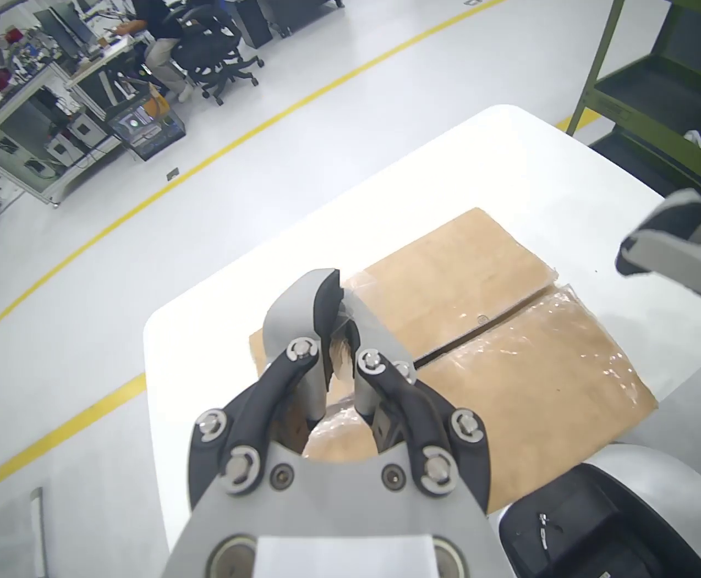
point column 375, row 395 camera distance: 9 centimeters.
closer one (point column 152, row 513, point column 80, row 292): Point column 152, row 513.
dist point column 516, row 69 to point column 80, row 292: 333 centimeters.
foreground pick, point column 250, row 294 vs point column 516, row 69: Point column 250, row 294.
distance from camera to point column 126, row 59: 214 centimeters.
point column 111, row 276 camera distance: 170 centimeters.
